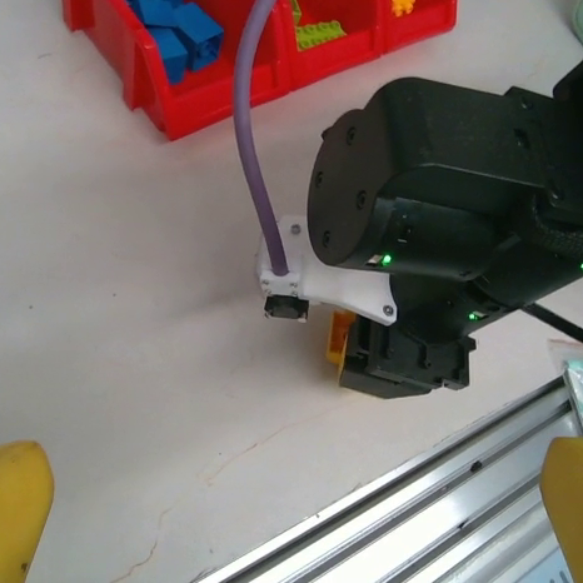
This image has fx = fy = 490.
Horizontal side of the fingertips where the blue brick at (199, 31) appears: left
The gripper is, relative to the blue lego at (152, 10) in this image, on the right.
